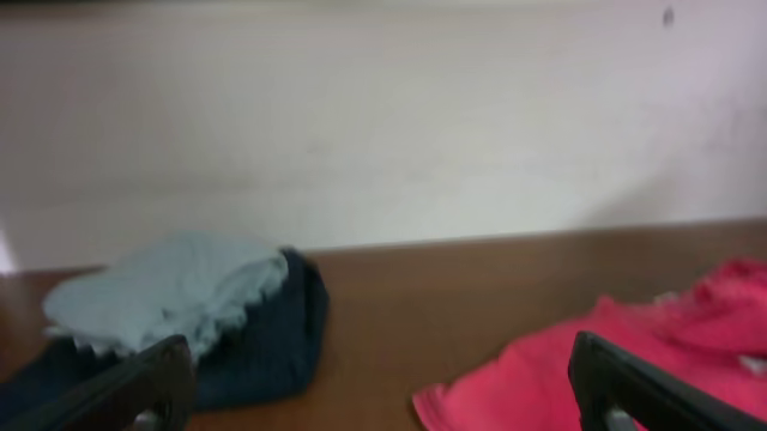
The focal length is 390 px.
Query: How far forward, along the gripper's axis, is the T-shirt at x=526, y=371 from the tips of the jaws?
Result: Roughly 0.181 m.
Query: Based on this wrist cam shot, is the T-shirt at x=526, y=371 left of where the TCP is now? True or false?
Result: false
